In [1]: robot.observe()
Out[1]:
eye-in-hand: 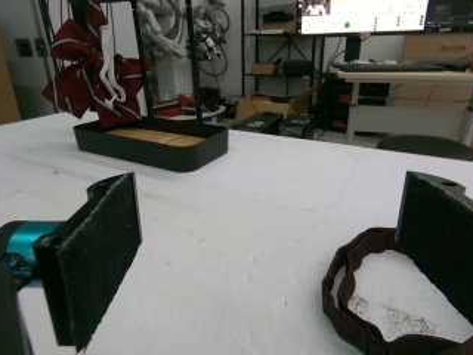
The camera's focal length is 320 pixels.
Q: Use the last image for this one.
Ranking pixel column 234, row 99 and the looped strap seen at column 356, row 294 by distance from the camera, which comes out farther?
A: pixel column 234, row 99
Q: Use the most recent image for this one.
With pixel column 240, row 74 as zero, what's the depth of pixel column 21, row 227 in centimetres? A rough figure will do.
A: -340 cm
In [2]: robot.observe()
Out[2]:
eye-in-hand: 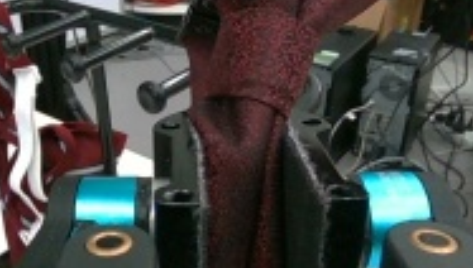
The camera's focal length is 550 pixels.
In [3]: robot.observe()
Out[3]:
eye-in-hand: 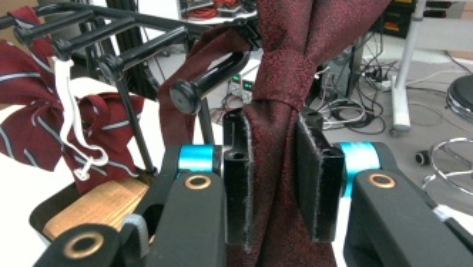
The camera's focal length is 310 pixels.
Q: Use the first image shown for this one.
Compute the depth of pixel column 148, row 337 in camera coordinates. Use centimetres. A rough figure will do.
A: 16 cm
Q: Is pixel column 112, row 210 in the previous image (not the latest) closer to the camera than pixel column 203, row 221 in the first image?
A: yes
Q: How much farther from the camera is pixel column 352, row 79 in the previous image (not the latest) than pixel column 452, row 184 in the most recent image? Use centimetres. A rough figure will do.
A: 58 cm
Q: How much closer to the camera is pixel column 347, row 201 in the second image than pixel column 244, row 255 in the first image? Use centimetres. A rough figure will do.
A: 14 cm
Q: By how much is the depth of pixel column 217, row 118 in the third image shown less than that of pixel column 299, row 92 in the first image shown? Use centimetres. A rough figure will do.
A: 170 cm
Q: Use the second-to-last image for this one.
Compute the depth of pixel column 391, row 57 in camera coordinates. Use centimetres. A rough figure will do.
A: 166 cm
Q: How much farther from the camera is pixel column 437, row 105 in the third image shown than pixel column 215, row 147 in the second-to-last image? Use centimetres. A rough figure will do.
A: 152 cm
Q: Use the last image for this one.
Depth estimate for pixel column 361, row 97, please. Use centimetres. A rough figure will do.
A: 170 cm
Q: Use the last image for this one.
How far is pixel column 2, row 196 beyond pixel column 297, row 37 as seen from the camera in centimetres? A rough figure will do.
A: 23 cm
